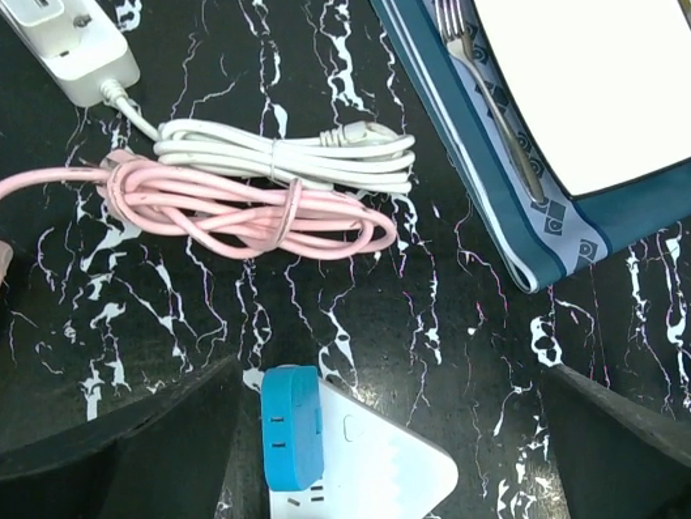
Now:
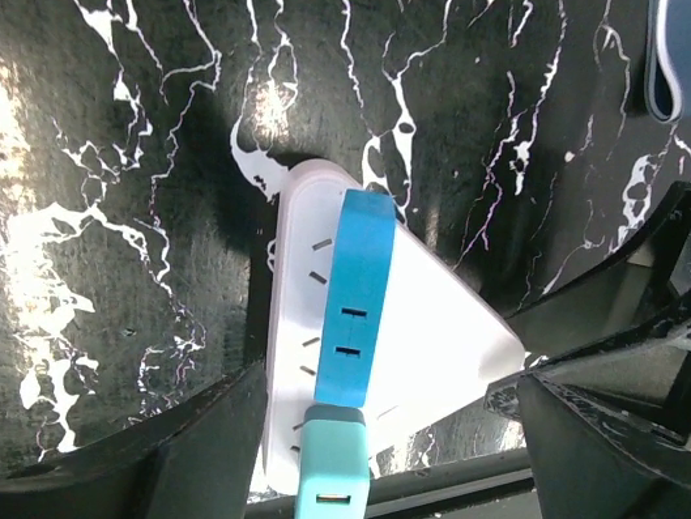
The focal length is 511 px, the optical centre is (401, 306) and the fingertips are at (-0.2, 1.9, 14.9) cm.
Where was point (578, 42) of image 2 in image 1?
[446, 264]
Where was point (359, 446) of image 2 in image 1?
out of view
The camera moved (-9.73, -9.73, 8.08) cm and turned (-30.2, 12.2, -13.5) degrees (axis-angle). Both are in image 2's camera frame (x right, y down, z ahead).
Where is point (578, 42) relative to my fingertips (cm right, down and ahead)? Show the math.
In image 1: (446, 264)
Lens distortion: small
Without the rotation = (446, 264) rotated by (30.2, -12.2, 13.5) degrees = (381, -48)
Disparity in x = 381 - 578 = -197 px
Pixels from centre = 381 - 401 = -20 px
Depth = (focal length * move right - pixels from centre * move ahead) / disparity = (511 * (-9.73) - (-20) * 8.08) / (-197) = (-4972.03 - (-161.6)) / (-197) = -4810.43 / (-197) = 24.4 cm
Right of the camera ~ 8.5 cm
Down from the camera ~ -12.8 cm
From the fingertips = (right, down, depth) - fingertips = (8.5, -12.8, 24.4) - (-0.2, 1.9, 14.9) = (8.7, -14.7, 9.5) cm
If I closed now, would that point be between the fingertips? no
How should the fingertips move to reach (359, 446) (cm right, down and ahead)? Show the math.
In image 1: out of view, so can't triangulate
Depth ~ 19.9 cm
Right of the camera = (x - centre x) * depth / focal length = (359 - 401) * 19.9 / 511 = -1.6 cm
Down from the camera = (y - centre y) * depth / focal length = (446 - 306) * 19.9 / 511 = 5.5 cm
From the fingertips = (right, down, depth) - fingertips = (-1.6, 5.5, 19.9) - (-0.2, 1.9, 14.9) = (-1.4, 3.6, 5.0) cm
If I closed now, would that point be between the fingertips? no
